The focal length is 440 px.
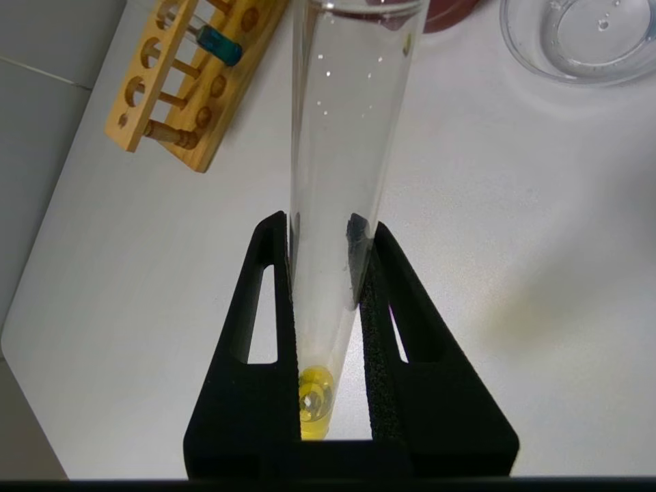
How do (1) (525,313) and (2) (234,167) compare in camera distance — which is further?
(2) (234,167)

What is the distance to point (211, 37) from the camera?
333 millimetres

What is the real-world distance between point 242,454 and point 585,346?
23.8 cm

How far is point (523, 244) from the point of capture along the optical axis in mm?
265

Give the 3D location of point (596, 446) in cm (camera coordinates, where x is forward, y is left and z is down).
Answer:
(24.3, -13.9, 10.4)

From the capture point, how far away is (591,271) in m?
0.249

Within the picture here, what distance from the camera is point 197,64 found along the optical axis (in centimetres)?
38.4

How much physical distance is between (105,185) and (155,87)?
0.213 meters

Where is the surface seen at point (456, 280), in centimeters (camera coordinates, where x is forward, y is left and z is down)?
(28.3, -7.8, 2.1)

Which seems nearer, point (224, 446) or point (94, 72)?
point (224, 446)

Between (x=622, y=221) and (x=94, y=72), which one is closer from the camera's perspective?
(x=622, y=221)

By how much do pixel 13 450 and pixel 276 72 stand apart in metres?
0.823

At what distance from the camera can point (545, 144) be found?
0.263m

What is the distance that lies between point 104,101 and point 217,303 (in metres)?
0.284

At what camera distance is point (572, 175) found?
25.6cm

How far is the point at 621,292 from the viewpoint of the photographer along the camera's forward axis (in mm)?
242

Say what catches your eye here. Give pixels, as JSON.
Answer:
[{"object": "yellow liquid", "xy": [314, 403]}]

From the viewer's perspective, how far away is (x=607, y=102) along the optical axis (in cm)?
25.0
